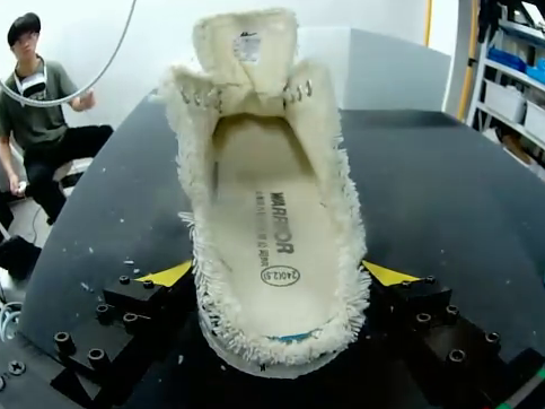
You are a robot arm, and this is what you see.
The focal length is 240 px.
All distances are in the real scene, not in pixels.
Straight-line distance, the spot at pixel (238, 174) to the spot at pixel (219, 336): 9.2 cm.
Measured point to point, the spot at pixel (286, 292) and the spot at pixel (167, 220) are 10.7 cm apart.
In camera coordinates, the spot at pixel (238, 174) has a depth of 14.0 cm.
